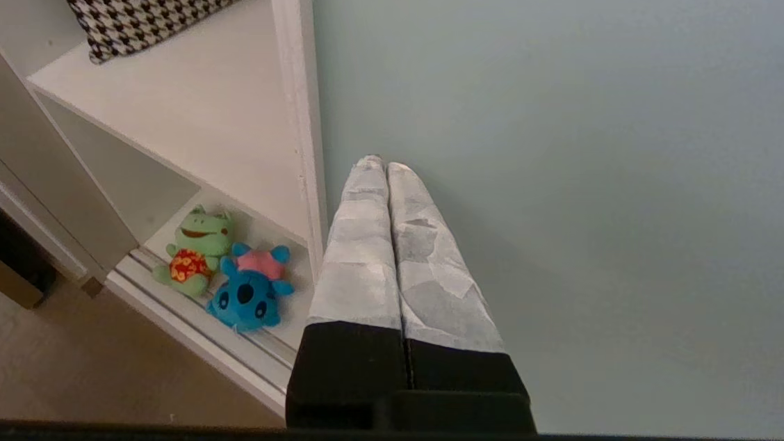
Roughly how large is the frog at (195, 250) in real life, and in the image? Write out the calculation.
Physical size ≈ 17.9 cm
Edges: (174, 288), (218, 213)
Size in pixels = √((218 - 174)² + (288 - 213)²) = 87 px
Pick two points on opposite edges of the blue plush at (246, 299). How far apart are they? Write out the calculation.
Physical size ≈ 12.3 cm
Edges: (219, 288), (279, 313)
Size in pixels = √((279 - 219)² + (313 - 288)²) = 65 px
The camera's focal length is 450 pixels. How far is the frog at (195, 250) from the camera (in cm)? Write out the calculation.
Distance from the camera = focal length × physical size / size in pixels = 450 × 17.9 / 87 = 92.6 cm
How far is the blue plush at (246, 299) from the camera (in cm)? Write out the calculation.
Distance from the camera = focal length × physical size / size in pixels = 450 × 12.3 / 65 = 85.2 cm
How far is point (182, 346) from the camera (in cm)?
94.3
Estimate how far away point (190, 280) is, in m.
0.879
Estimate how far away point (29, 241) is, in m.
0.954
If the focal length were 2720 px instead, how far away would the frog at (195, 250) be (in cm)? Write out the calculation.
Distance from the camera = focal length × physical size / size in pixels = 2720 × 17.9 / 87 = 559.6 cm
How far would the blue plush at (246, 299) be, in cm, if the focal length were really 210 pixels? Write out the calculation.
Distance from the camera = focal length × physical size / size in pixels = 210 × 12.3 / 65 = 39.7 cm
